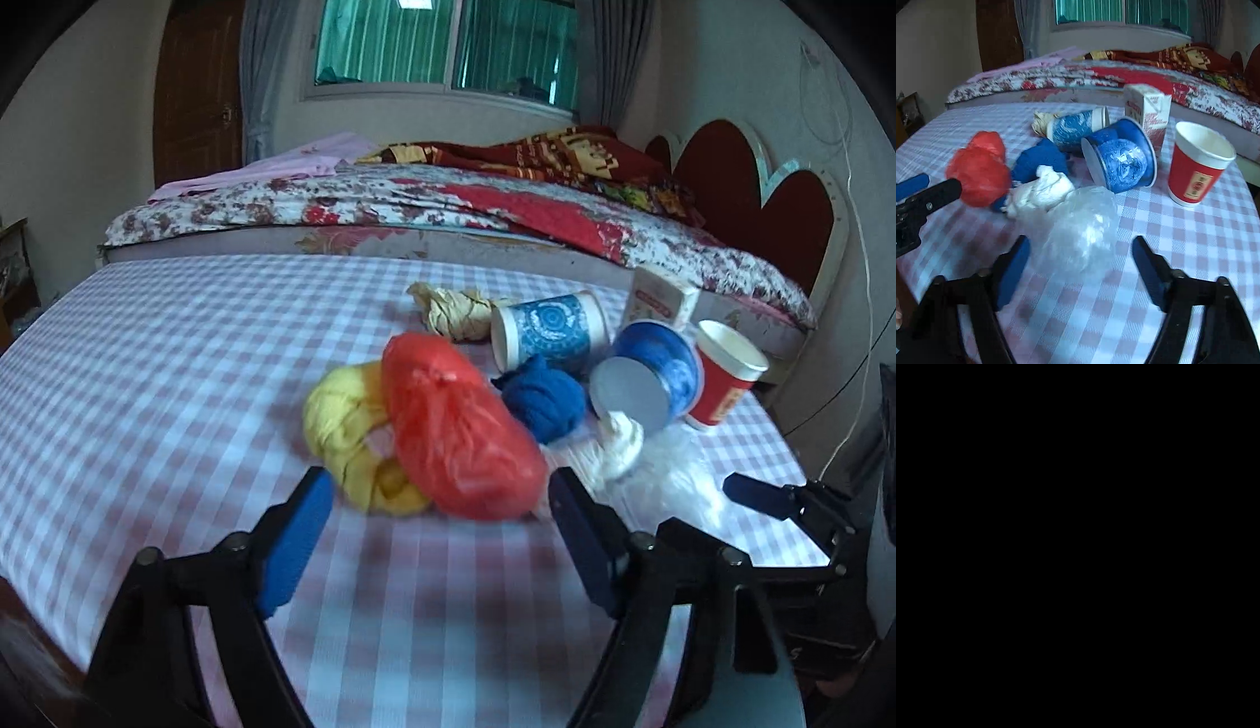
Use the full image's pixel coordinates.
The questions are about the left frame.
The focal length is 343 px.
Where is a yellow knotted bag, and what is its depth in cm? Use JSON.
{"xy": [351, 431], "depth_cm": 16.8}
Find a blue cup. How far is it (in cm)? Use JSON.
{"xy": [649, 374], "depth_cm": 19.5}
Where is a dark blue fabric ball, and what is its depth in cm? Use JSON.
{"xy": [544, 400], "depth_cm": 19.0}
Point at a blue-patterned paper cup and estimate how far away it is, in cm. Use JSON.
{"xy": [552, 331], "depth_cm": 24.8}
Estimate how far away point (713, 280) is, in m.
0.51
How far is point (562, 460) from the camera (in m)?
0.17
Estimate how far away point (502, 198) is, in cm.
52.6
